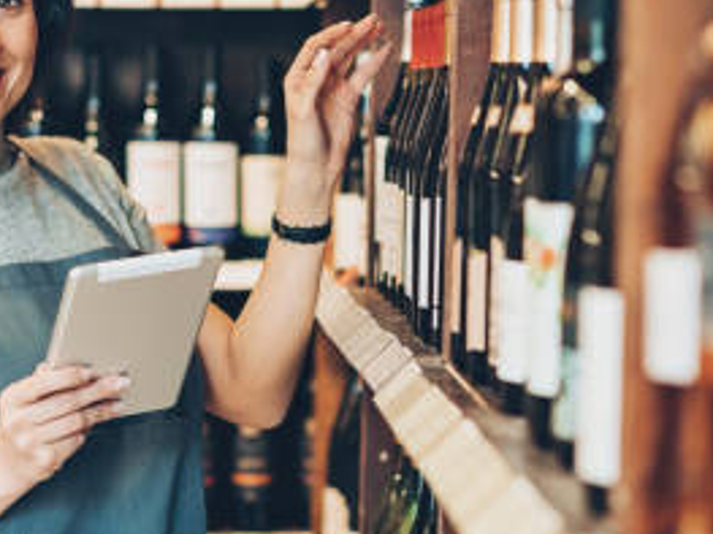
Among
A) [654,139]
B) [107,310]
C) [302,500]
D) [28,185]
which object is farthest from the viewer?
[302,500]

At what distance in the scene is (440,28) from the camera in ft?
6.07

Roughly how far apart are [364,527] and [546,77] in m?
0.93

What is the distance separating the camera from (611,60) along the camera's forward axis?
4.81ft

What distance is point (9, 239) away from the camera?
1.94 meters

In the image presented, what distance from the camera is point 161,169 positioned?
3088mm

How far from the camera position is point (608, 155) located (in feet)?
4.06

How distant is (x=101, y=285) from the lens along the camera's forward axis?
62.9 inches

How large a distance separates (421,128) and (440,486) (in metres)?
0.96

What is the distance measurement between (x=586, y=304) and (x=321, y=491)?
6.51ft

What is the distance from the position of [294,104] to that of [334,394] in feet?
3.17

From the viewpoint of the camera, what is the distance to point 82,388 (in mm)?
1706

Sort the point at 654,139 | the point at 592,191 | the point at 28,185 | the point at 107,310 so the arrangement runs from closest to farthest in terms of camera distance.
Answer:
the point at 654,139 → the point at 592,191 → the point at 107,310 → the point at 28,185

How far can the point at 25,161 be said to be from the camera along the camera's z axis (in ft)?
6.71

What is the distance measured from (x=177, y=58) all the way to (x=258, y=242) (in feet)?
1.49

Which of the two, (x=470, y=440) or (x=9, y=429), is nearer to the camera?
(x=470, y=440)

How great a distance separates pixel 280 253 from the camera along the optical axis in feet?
6.84

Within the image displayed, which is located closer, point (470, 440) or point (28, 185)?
point (470, 440)

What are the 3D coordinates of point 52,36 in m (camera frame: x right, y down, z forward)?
(-0.37, -0.28, 2.12)

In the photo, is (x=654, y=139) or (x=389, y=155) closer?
(x=654, y=139)

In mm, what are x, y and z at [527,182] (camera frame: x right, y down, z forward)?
(136, -67, 1415)

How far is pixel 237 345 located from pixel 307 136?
30 centimetres

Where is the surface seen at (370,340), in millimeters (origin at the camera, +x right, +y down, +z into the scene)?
(14, 78, 1889)
